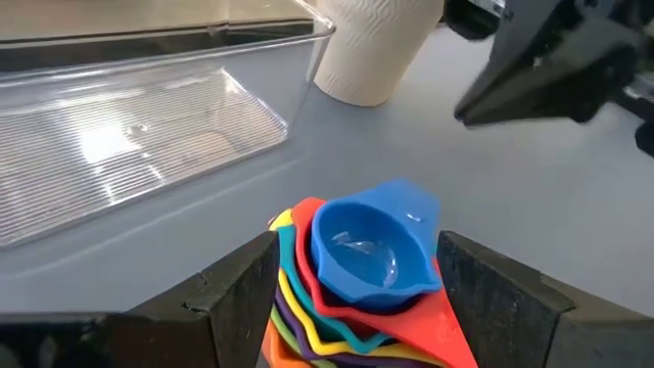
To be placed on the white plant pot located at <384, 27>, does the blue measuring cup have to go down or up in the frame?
Up
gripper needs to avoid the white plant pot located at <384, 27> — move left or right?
Left
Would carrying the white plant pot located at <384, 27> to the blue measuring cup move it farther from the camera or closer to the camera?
Closer
